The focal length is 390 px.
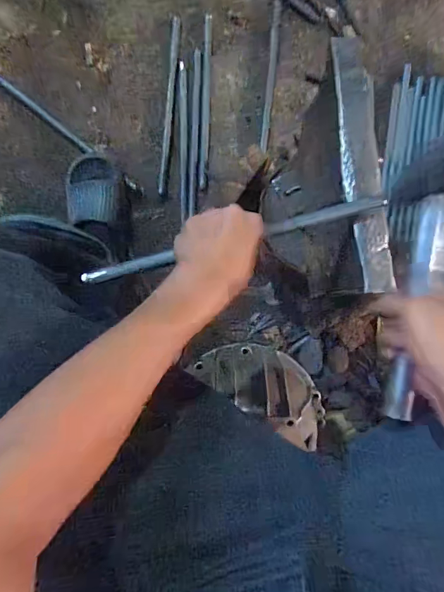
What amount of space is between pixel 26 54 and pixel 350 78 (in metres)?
0.635

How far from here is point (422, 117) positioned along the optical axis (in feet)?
2.690

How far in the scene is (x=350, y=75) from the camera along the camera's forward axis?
1.533ft

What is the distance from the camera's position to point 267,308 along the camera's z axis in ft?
2.661

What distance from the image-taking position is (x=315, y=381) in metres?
0.816

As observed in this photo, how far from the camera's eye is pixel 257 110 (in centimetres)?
79.1

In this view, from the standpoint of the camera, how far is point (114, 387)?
302 mm

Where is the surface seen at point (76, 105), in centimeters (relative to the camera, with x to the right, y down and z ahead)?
(-28.0, -36.7, 76.0)

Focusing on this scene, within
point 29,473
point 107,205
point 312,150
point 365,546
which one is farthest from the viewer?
point 107,205

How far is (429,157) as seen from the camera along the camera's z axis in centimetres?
78.9

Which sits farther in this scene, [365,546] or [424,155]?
[424,155]

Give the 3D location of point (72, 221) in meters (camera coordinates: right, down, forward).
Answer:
(-0.274, -0.136, 0.723)

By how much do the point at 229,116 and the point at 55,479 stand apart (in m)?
0.722

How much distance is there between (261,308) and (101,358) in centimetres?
53.9

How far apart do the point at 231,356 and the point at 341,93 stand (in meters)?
0.495

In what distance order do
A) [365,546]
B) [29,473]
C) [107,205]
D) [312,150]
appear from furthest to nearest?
[107,205] > [312,150] > [365,546] > [29,473]

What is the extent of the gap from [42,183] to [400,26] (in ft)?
2.578

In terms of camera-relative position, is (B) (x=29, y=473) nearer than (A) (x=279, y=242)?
Yes

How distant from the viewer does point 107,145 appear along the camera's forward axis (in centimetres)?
75.2

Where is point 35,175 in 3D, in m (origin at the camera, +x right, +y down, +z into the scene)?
(-0.351, -0.226, 0.740)

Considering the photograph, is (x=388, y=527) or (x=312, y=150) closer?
(x=388, y=527)

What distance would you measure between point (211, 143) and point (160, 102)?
12.5 centimetres

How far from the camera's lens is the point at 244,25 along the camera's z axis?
783mm
